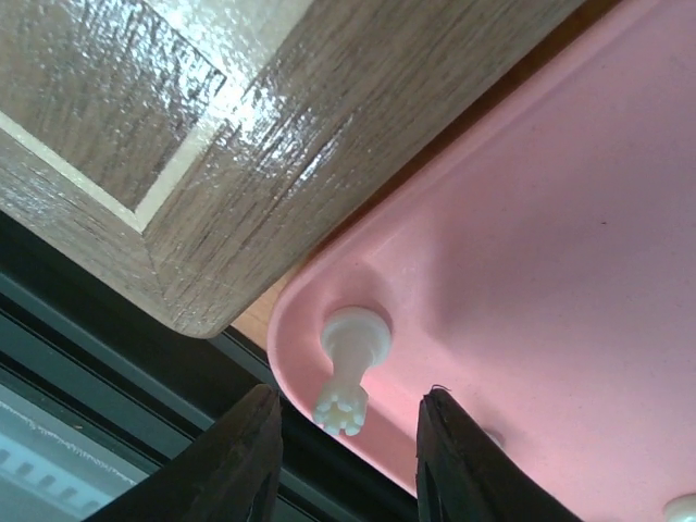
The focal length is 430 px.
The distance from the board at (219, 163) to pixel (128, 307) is 93 millimetres.
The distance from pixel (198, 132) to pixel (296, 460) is 133 millimetres.
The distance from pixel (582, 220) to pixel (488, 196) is 19 millimetres.
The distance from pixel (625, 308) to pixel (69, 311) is 156 millimetres.
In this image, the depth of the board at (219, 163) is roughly 67 millimetres.
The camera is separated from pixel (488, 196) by 85 millimetres.
